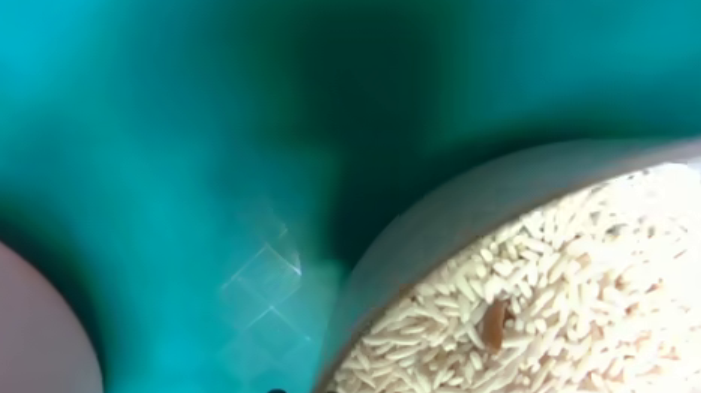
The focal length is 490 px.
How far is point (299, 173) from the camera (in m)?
0.109
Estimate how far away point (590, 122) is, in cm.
9.5
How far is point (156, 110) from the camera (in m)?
0.108
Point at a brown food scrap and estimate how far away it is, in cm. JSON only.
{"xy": [491, 333], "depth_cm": 10.4}
